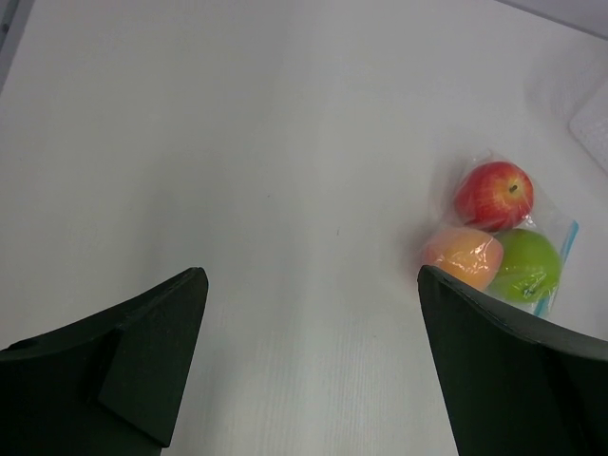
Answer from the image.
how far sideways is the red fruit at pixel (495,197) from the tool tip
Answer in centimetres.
Right: 20.1cm.
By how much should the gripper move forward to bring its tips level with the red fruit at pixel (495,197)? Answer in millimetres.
206mm.
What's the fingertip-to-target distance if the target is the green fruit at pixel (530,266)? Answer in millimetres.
328mm.
